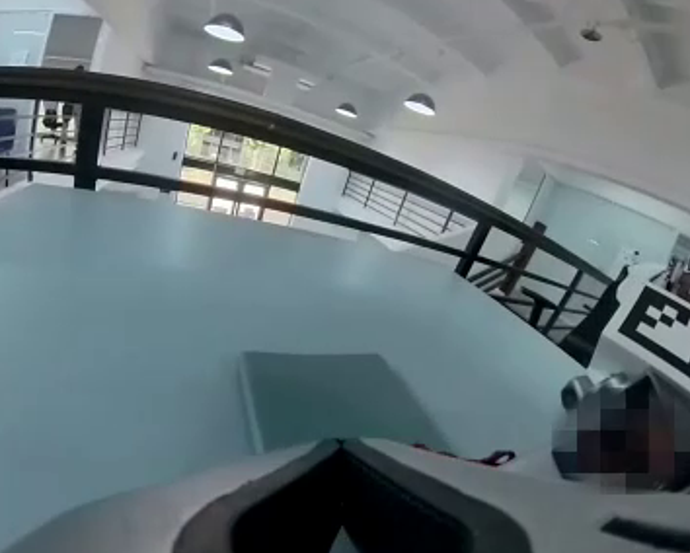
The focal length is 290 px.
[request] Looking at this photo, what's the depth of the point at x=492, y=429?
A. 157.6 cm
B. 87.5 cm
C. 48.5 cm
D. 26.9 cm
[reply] D
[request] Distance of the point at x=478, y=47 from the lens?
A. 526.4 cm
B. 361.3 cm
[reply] B
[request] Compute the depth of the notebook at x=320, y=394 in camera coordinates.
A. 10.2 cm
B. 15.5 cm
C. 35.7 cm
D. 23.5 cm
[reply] D
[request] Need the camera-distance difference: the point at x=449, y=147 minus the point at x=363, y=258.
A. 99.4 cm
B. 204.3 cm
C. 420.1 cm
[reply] C
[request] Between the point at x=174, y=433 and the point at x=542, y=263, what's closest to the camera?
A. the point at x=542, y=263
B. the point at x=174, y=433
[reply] B
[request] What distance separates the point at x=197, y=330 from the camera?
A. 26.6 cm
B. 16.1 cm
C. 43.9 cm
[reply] A
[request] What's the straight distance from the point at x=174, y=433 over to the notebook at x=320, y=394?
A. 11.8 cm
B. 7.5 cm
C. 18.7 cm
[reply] A
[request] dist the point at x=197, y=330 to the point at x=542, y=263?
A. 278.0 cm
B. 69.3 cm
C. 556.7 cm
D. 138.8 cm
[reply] C
